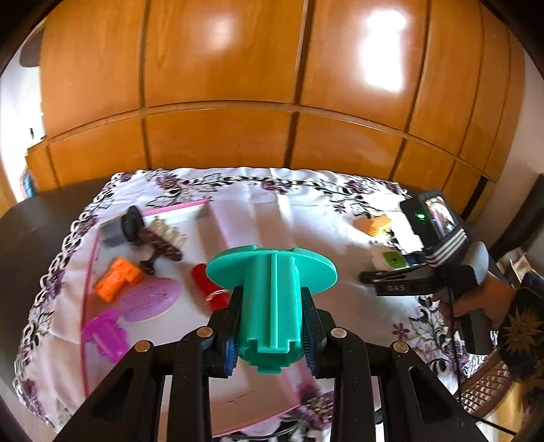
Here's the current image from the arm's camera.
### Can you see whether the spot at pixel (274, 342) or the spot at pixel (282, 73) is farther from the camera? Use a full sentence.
Of the spot at pixel (274, 342) and the spot at pixel (282, 73), the more remote from the camera is the spot at pixel (282, 73).

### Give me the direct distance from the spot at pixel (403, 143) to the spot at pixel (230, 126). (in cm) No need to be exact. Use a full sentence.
Measured point to point, the spot at pixel (403, 143) and the spot at pixel (230, 126) are 55 cm apart.

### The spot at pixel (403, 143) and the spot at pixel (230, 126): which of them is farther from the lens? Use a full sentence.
Between the spot at pixel (403, 143) and the spot at pixel (230, 126), the greater distance from the camera belongs to the spot at pixel (403, 143).

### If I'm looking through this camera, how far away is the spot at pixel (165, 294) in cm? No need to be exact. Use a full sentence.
In this image, the depth of the spot at pixel (165, 294) is roughly 19 cm.

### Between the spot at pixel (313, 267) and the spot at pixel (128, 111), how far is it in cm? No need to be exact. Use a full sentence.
The spot at pixel (128, 111) and the spot at pixel (313, 267) sit about 56 cm from each other.

